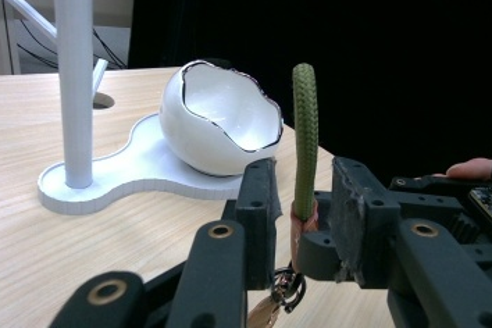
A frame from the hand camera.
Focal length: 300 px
Looking at the picture, what's the actual width of the white bowl in millimeters? No need to be exact. Answer in a sentence.
I'd say 129 millimetres.
